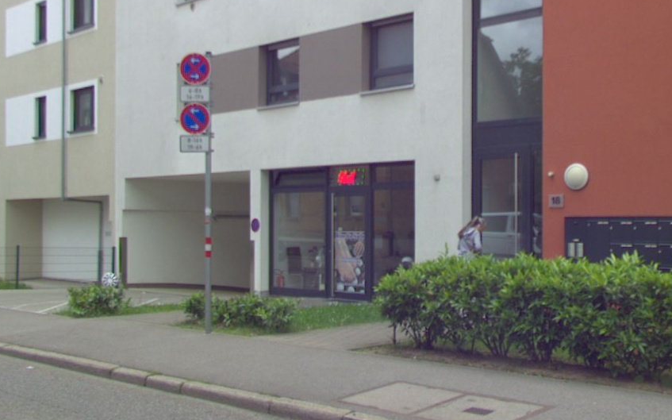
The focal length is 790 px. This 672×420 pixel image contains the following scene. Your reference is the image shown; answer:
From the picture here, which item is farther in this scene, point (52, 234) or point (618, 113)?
point (52, 234)

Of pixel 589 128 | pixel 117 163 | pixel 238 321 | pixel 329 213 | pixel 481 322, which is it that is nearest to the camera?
pixel 481 322

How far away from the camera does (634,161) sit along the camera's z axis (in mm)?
11585

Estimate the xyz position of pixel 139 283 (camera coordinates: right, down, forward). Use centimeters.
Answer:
(-524, 189, 2148)

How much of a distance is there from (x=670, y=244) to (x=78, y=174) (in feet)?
55.3

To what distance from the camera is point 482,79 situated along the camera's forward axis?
46.7ft

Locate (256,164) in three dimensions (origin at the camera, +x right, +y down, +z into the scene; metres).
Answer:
(-1.71, -0.97, 17.39)

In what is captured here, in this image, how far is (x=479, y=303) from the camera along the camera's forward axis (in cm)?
816

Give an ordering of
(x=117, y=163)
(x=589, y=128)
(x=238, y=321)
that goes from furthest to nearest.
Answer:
1. (x=117, y=163)
2. (x=589, y=128)
3. (x=238, y=321)

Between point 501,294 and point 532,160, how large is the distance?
5.27 m

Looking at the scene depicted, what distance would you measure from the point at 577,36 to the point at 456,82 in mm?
2327

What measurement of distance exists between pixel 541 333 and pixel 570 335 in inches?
11.7

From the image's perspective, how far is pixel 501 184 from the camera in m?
14.6

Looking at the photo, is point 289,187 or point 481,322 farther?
point 289,187

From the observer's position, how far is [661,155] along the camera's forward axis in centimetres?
1131

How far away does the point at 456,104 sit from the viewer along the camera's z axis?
45.2ft

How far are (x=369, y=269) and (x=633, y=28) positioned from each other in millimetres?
6573

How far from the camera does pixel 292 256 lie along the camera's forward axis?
1795 centimetres

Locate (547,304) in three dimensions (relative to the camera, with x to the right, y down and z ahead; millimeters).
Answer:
(2071, 894, 7633)

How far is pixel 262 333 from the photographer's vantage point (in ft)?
35.4

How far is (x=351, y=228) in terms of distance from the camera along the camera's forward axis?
19281 millimetres

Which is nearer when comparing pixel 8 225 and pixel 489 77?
pixel 489 77

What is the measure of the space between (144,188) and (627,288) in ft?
54.2
